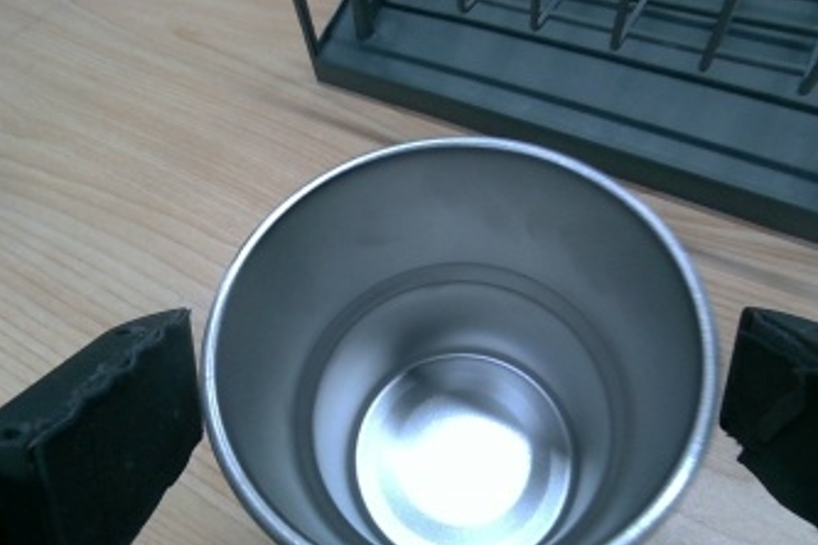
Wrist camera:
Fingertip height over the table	6 cm
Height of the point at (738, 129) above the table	2 cm
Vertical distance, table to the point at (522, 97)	2 cm
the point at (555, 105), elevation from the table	2 cm
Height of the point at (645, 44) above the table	3 cm
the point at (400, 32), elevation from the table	2 cm
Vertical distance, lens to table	16 cm
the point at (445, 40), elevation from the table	2 cm
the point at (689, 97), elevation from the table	2 cm
